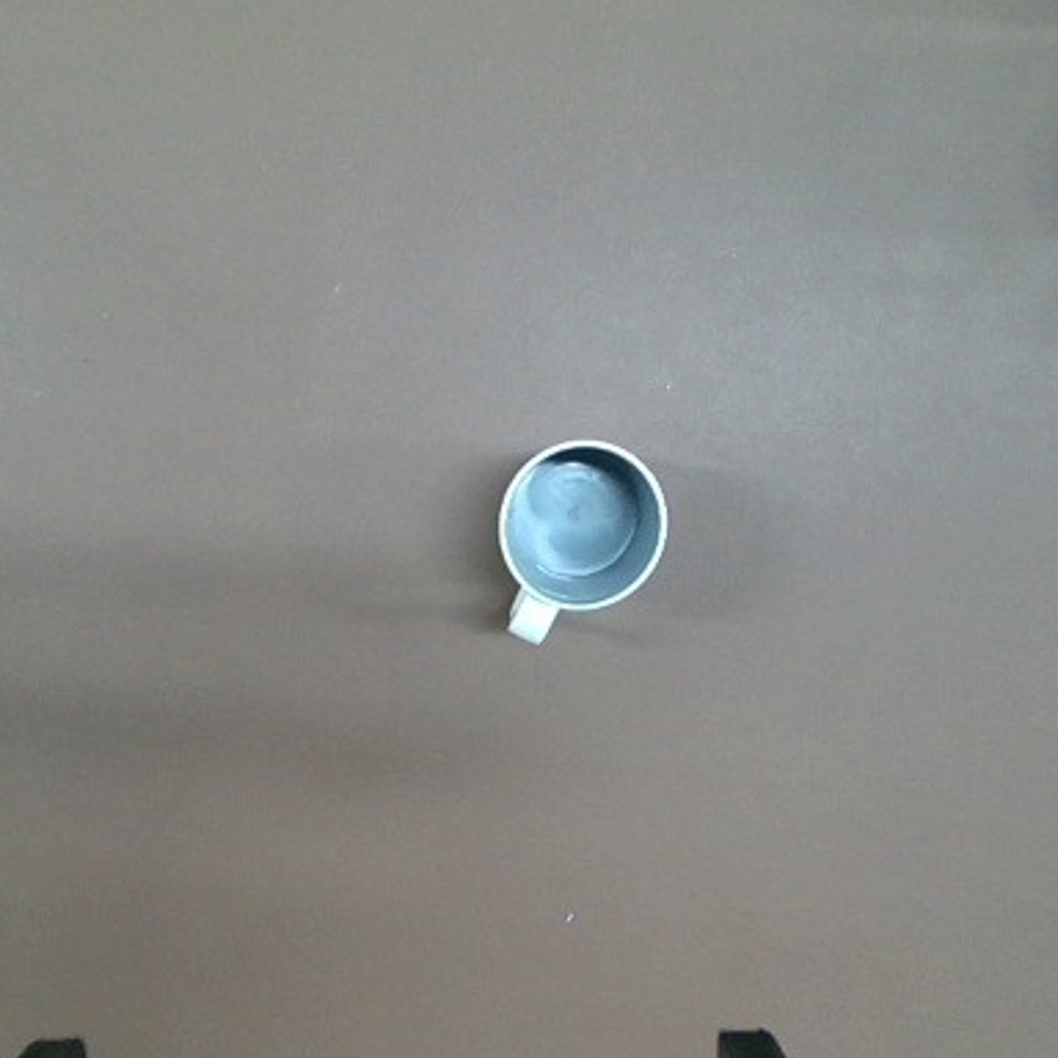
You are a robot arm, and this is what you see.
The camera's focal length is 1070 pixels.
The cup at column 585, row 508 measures four inches across.
